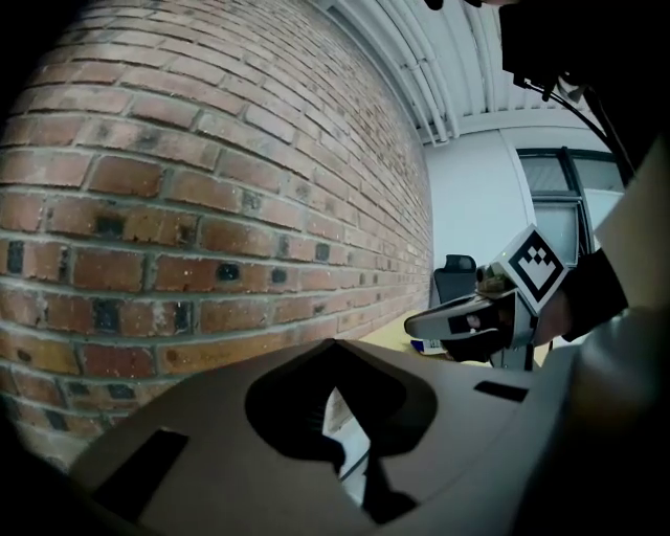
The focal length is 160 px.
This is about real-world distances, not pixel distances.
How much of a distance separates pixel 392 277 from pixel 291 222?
0.51 m

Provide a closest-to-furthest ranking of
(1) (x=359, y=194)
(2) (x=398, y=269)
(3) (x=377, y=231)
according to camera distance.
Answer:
(1) (x=359, y=194) → (3) (x=377, y=231) → (2) (x=398, y=269)

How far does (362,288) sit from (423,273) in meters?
0.93

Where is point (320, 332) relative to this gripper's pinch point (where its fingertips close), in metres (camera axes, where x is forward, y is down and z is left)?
(0.237, 0.103, 0.035)

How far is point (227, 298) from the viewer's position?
206 mm

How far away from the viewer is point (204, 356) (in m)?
0.17

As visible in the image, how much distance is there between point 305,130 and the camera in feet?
0.98

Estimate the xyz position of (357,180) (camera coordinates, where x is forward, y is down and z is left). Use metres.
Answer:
(0.452, -0.261, -0.077)

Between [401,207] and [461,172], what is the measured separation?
1.55m

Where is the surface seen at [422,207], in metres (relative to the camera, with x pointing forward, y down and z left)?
(1.170, -0.475, -0.748)

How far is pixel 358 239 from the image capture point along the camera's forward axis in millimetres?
455

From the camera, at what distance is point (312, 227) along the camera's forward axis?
32.6cm

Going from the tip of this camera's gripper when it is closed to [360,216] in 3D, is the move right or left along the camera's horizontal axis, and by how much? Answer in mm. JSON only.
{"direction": "right", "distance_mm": 77}

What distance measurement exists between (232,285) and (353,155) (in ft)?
1.60

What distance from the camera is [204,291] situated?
182 millimetres

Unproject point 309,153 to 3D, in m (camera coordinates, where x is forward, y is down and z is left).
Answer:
(0.311, -0.251, 0.052)

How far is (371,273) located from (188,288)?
47.1 cm

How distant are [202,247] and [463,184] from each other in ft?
7.40

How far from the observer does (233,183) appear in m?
0.21

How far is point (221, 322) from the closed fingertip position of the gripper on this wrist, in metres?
0.20

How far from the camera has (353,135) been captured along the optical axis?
440 mm

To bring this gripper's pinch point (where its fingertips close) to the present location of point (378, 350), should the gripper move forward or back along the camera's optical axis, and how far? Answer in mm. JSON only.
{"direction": "back", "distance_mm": 26}

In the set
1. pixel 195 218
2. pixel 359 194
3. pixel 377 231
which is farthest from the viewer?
pixel 377 231

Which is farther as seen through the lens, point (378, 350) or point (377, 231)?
point (377, 231)

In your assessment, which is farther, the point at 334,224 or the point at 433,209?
the point at 433,209

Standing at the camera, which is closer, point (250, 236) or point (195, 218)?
point (195, 218)

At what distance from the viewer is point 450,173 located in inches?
58.46
